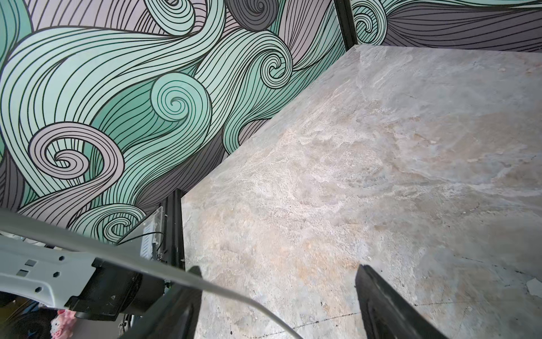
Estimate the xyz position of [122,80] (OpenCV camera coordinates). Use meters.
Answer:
(-0.372, -0.191, 0.453)

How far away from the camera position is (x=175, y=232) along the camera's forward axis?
50.2 centimetres

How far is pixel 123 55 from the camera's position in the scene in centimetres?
43.3

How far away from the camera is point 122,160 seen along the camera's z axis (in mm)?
531

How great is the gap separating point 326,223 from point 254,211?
0.161 metres

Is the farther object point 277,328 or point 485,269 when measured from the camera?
point 277,328

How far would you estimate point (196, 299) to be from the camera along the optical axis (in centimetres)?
8.8

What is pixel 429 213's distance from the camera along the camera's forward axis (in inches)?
9.85

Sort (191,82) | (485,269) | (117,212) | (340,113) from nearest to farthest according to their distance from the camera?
(485,269)
(340,113)
(191,82)
(117,212)

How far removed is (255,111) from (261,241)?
40.6 cm

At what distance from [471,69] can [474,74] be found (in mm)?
13

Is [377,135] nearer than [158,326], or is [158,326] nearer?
[158,326]

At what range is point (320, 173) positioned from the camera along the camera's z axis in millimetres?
378

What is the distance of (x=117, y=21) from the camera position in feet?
1.328

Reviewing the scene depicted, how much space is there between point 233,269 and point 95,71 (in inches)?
19.86

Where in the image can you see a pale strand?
(234,293)

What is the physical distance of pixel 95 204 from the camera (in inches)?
21.77

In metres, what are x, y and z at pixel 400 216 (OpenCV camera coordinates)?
(0.169, 0.065, 0.265)
